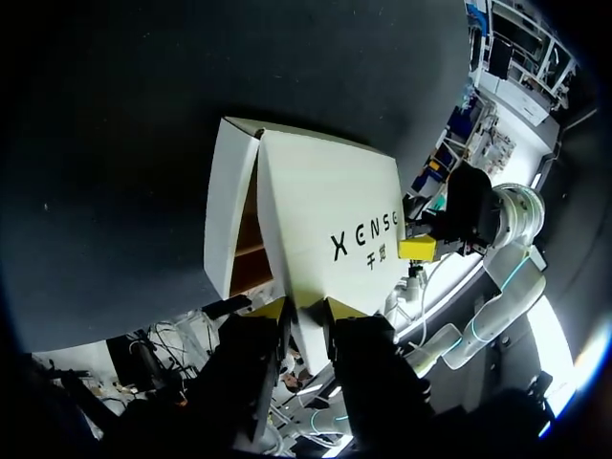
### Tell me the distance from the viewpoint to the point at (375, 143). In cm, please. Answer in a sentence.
The depth of the point at (375, 143) is 24.8 centimeters.

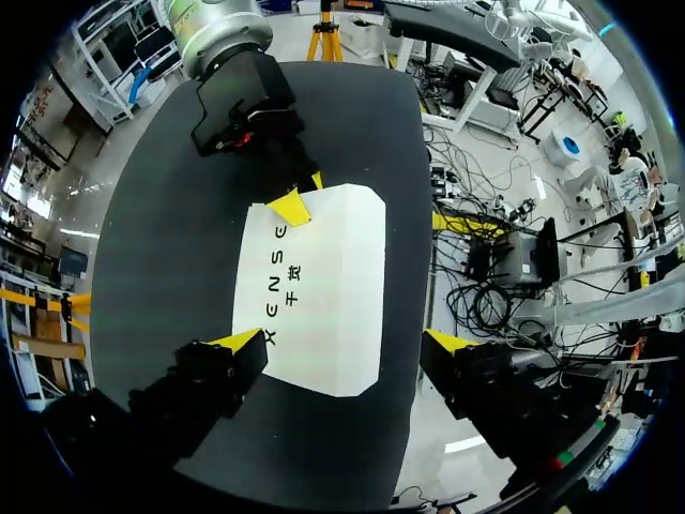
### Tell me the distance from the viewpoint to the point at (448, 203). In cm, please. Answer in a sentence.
The depth of the point at (448, 203) is 113.3 centimeters.

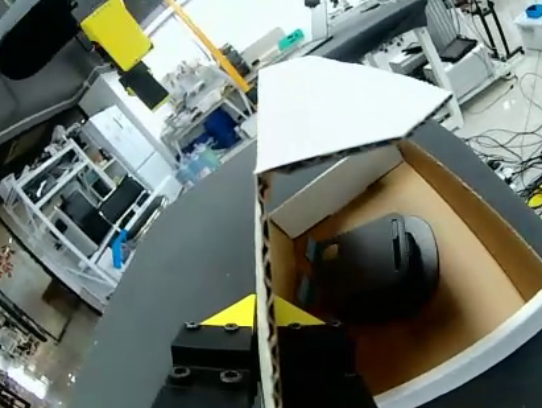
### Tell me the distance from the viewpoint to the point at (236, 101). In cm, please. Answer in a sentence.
The depth of the point at (236, 101) is 425.7 centimeters.

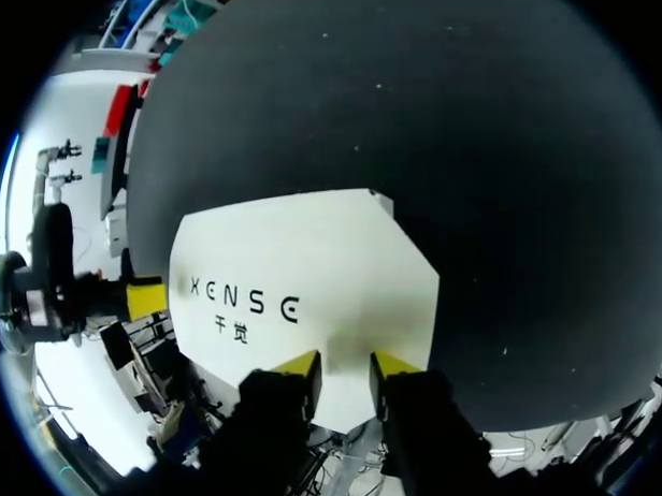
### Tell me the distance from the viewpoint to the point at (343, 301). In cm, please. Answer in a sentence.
The depth of the point at (343, 301) is 10.8 centimeters.

